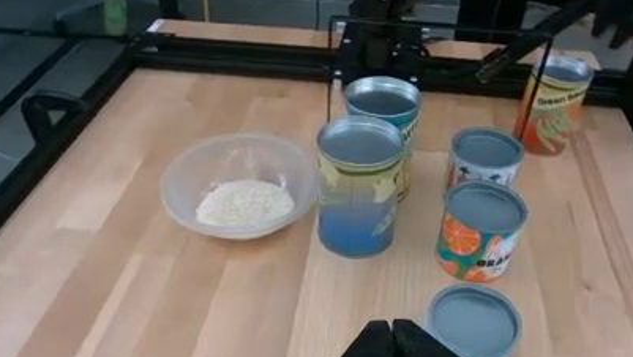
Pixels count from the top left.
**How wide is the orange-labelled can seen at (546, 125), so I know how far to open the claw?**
2.7 inches.

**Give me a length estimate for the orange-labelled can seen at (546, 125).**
4.4 inches.

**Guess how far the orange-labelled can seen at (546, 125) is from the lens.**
23.9 inches.

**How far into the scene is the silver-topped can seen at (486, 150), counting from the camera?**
18.3 inches.

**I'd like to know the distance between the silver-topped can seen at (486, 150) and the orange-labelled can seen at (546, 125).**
7.5 inches.

